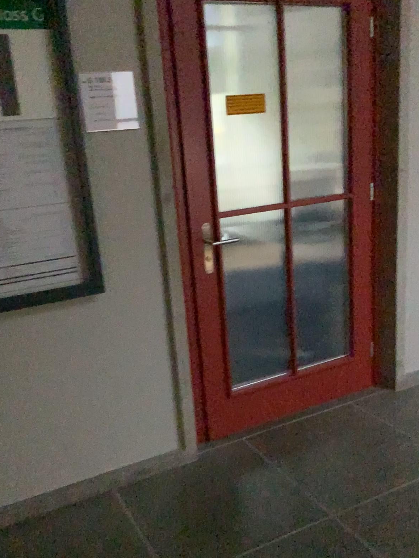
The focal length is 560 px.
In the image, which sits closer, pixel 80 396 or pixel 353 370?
pixel 80 396

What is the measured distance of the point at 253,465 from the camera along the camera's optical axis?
2.53m

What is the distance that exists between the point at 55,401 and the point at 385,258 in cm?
185

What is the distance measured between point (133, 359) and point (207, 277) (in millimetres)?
505

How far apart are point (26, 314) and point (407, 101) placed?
213cm

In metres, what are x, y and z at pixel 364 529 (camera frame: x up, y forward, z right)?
(-0.93, 2.07, 0.57)

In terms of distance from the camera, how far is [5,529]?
219 cm

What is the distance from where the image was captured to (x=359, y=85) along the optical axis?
111 inches

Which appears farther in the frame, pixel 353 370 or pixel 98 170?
pixel 353 370

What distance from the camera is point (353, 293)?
9.90ft

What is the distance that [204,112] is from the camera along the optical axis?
7.94ft

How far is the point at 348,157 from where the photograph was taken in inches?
115

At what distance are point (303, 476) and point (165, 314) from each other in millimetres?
920

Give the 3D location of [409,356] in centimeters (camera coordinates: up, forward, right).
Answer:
(-44, 318, 113)

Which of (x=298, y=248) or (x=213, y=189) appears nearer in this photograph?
(x=213, y=189)

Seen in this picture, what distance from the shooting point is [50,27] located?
2.02m

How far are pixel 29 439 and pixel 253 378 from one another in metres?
1.14

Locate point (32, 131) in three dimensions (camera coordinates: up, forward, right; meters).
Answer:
(0.54, 2.06, -0.65)

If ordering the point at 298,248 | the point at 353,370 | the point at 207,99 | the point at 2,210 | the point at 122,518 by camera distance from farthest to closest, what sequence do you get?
the point at 298,248
the point at 353,370
the point at 207,99
the point at 122,518
the point at 2,210

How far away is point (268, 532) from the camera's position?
2.09 meters

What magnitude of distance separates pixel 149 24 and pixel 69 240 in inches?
35.1

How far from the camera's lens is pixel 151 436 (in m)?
2.55

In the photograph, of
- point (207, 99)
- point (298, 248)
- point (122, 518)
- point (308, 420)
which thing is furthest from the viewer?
point (298, 248)
